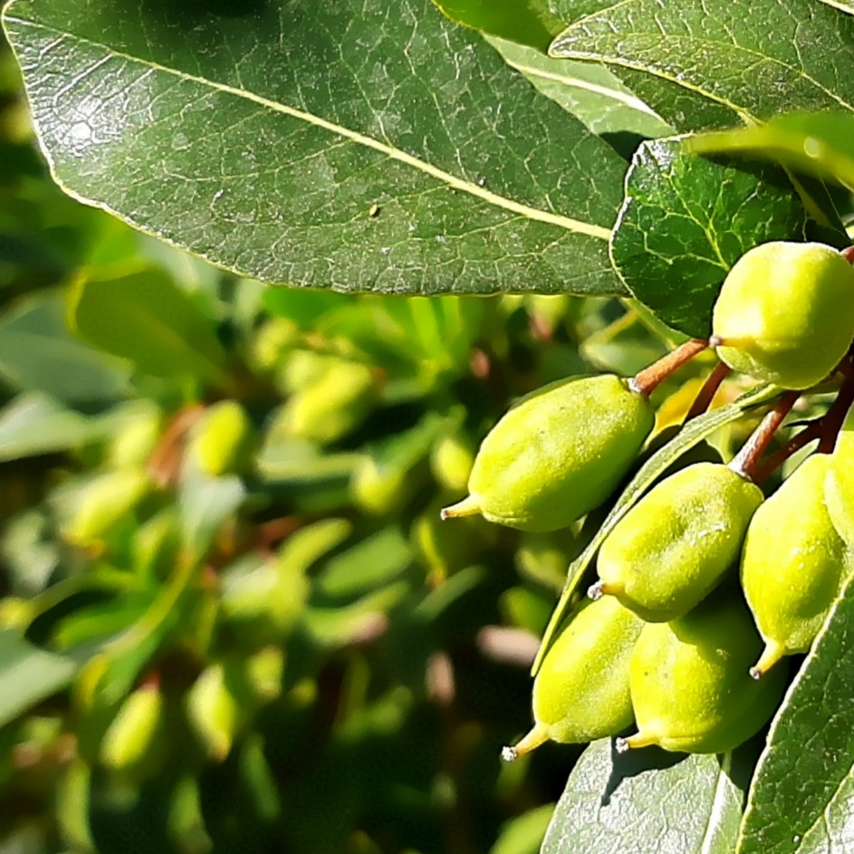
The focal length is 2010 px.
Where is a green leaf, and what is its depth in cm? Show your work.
Pixel: (640, 488)
Opposite edges: (531, 674), (765, 384)
Apparent span = √((765 − 531)² + (674 − 384)²) = 373 px
Real span ≈ 2.8 cm
Distance from the camera = focal length × real span ÷ apparent span = 2010 × 2.8 ÷ 373 = 15.1 cm
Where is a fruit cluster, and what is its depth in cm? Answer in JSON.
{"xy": [725, 512], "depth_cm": 14.6}
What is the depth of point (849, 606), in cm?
14.2
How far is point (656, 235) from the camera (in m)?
0.15
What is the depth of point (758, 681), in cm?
14.8
